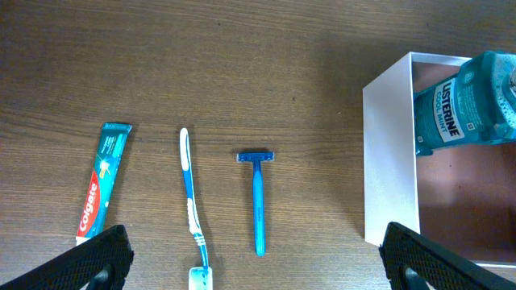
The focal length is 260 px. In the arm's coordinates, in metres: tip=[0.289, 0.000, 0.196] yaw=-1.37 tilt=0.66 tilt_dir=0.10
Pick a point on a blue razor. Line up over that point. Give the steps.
Blue razor: at (255, 157)
Where the gripper would land: (242, 212)
Gap right in the picture ≈ 0.014 m
Gap up in the picture ≈ 0.062 m
Picture right, in the arm's axes = (cos(yaw), sin(yaw)) = (cos(-1.37), sin(-1.37)) = (0.199, -0.980)
Picture up, in the arm's axes = (-sin(yaw), cos(yaw)) = (0.980, 0.199)
Move = gap right × picture right + gap up × picture up = 0.014 × (0.199, -0.980) + 0.062 × (0.980, 0.199) = (0.064, -0.001) m
Target = tip + move = (0.289, 0.000) + (0.064, -0.001) = (0.353, -0.001) m
Length of the move = √(0.064² + (-0.001)²) = 0.064 m
Already lined up (within 0.02 m)? 0.064 ≥ 0.02, so no
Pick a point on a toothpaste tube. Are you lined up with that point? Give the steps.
Toothpaste tube: at (115, 131)
Where the gripper would land: (242, 212)
Gap right in the picture ≈ -0.143 m
Gap up in the picture ≈ 0.086 m
Picture right, in the arm's axes = (cos(yaw), sin(yaw)) = (cos(-1.37), sin(-1.37)) = (0.199, -0.980)
Picture up, in the arm's axes = (-sin(yaw), cos(yaw)) = (0.980, 0.199)
Move = gap right × picture right + gap up × picture up = -0.143 × (0.199, -0.980) + 0.086 × (0.980, 0.199) = (0.056, 0.157) m
Target = tip + move = (0.289, 0.000) + (0.056, 0.157) = (0.345, 0.157) m
Length of the move = √(0.056² + 0.157²) = 0.167 m
Lined up (within 0.02 m)? 0.167 ≥ 0.02, so no
